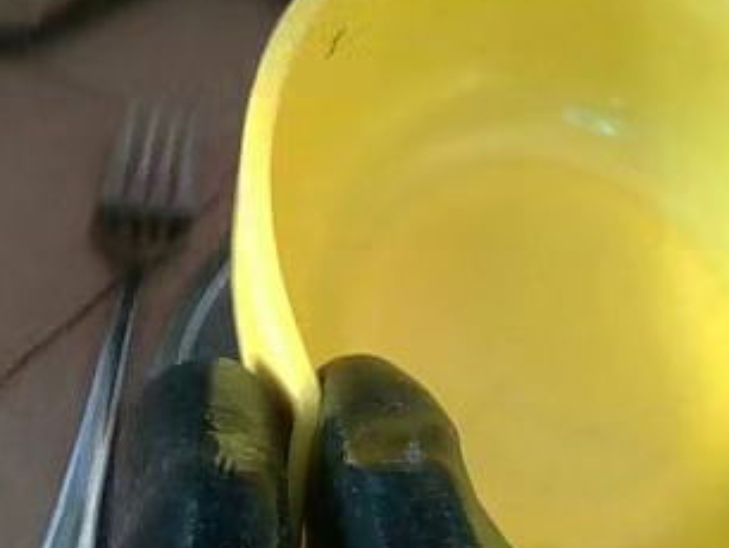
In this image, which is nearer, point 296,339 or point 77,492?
point 296,339

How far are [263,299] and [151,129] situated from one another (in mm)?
184

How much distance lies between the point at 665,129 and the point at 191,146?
5.21 inches

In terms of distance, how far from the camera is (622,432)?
0.164 meters

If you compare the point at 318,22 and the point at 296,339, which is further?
the point at 318,22

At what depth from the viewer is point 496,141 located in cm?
17.4

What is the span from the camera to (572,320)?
170 millimetres

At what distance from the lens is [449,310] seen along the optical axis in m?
0.161

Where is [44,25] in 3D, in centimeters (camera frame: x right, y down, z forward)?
(-9.6, -7.5, 28.4)

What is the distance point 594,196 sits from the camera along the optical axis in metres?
0.180

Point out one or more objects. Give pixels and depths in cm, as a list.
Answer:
- fork (103, 413): 18.7 cm

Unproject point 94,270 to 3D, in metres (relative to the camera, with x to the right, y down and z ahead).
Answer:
(-0.063, -0.001, 0.218)

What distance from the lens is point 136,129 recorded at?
0.267 metres

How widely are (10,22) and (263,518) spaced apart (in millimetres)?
247

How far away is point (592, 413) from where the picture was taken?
0.537ft

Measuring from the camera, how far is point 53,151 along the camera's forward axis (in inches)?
9.82

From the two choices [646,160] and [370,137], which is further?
[646,160]

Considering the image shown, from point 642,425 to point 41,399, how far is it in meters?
0.112
